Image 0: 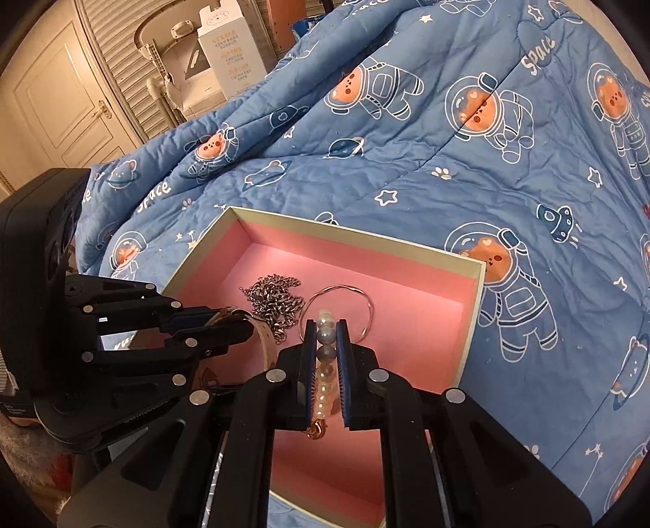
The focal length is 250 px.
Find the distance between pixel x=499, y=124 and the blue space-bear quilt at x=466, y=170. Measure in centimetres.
6.6 cm
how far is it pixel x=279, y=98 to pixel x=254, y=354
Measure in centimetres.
29.2 cm
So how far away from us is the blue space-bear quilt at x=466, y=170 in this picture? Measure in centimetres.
21.7 cm
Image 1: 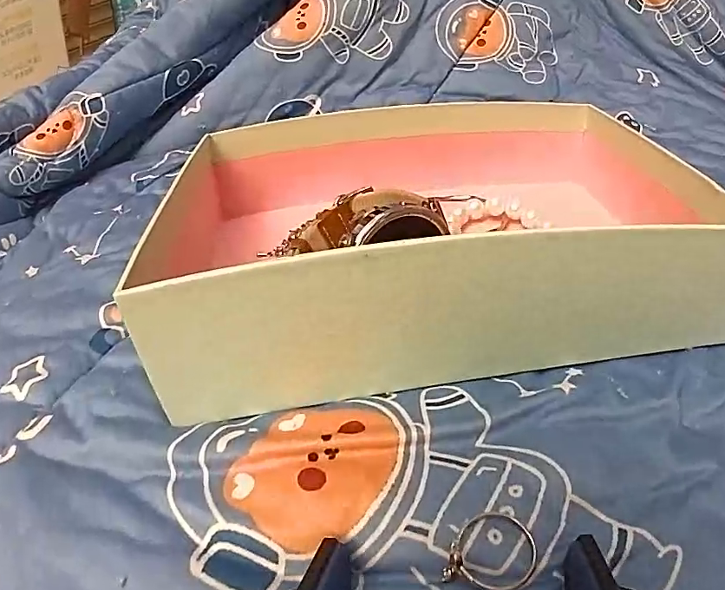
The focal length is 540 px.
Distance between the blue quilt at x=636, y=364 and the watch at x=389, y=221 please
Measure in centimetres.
9.2 cm
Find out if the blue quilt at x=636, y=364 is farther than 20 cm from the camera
no
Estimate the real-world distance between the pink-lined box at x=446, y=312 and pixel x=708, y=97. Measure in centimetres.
45.2 cm
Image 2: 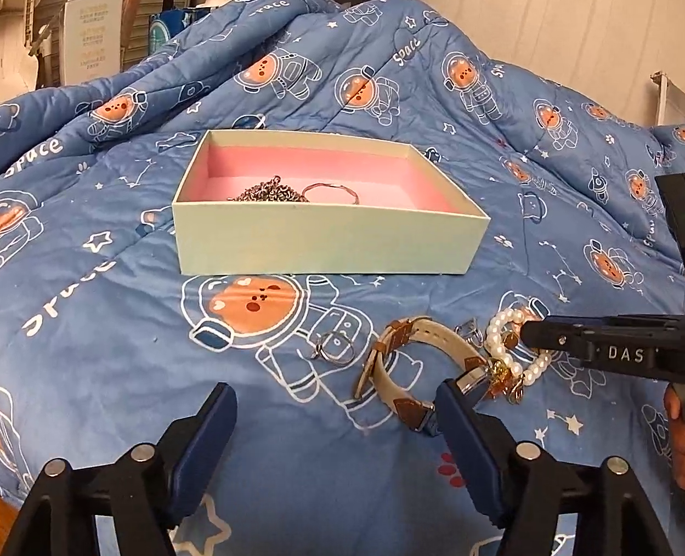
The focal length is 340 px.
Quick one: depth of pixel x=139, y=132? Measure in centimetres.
34.4 cm
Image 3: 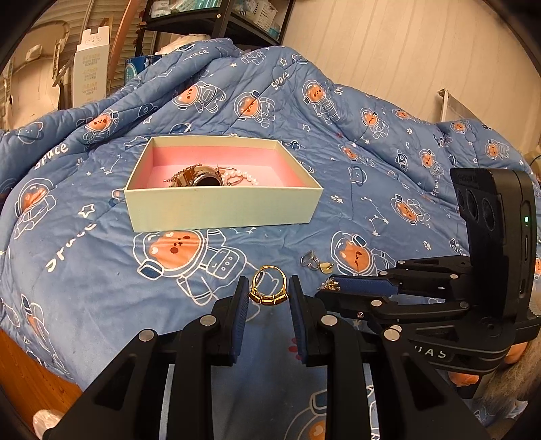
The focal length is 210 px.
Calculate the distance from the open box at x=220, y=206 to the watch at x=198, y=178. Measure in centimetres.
4.3 cm
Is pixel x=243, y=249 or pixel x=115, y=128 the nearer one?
pixel x=243, y=249
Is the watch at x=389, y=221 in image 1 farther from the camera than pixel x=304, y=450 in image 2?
yes
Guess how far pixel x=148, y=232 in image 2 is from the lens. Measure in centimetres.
21.1 cm
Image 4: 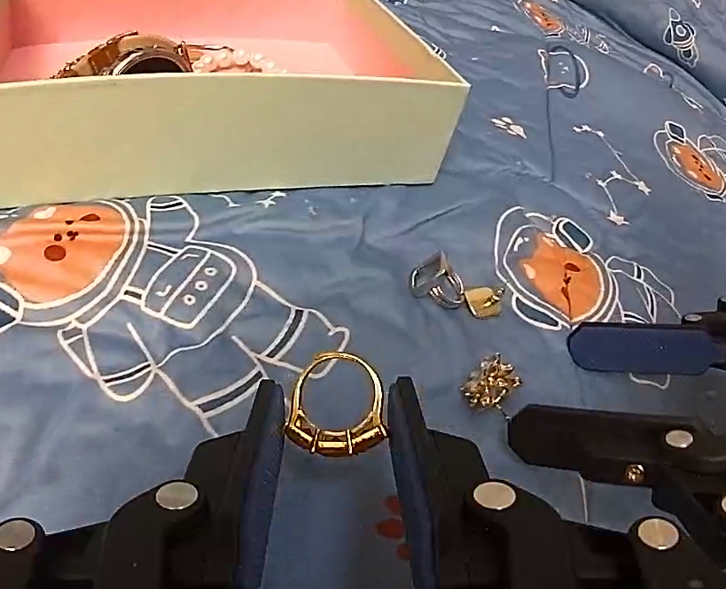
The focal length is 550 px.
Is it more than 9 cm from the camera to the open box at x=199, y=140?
yes
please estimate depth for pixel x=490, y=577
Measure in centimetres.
7.0 cm
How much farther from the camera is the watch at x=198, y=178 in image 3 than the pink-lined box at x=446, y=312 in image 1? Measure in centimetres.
6.0 cm
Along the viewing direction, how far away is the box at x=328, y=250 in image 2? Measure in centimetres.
20.0 cm
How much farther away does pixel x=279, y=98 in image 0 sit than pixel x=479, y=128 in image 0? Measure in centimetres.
7.0 cm
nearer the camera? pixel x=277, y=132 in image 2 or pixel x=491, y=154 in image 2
pixel x=277, y=132 in image 2
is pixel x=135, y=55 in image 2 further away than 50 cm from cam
yes
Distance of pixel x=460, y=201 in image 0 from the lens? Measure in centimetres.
20.5 cm
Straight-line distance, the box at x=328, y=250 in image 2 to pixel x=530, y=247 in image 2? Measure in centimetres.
23.9 cm
